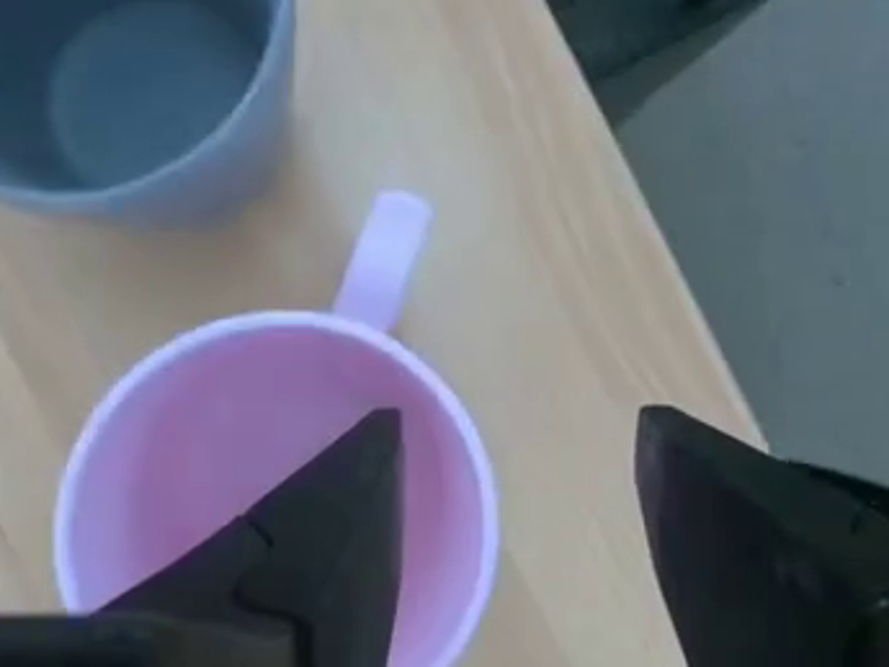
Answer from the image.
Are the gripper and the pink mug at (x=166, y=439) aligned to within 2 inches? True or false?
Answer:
False
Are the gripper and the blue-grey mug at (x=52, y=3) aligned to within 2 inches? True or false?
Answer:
False
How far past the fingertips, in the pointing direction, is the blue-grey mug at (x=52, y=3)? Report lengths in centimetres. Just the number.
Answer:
13.9
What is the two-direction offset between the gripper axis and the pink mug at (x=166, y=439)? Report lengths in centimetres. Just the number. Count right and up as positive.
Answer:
[-7.2, -4.1]
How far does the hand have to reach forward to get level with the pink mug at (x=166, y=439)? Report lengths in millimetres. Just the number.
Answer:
68
